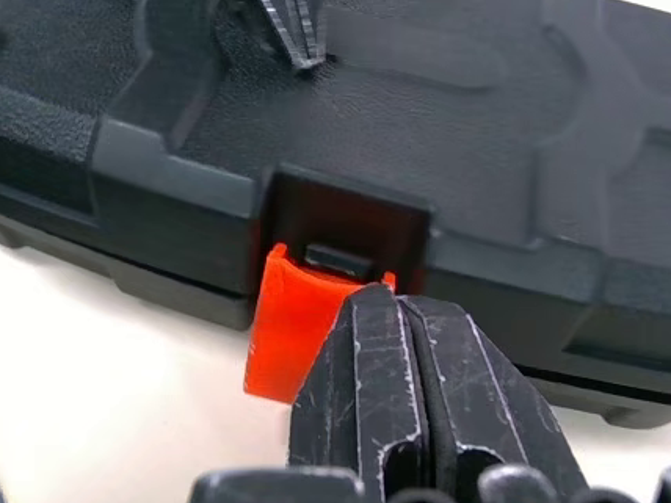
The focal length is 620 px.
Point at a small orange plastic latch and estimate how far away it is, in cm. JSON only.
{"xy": [300, 303], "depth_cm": 12.9}
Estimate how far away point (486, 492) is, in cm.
5.1
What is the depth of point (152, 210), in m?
0.14
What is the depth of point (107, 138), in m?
0.13
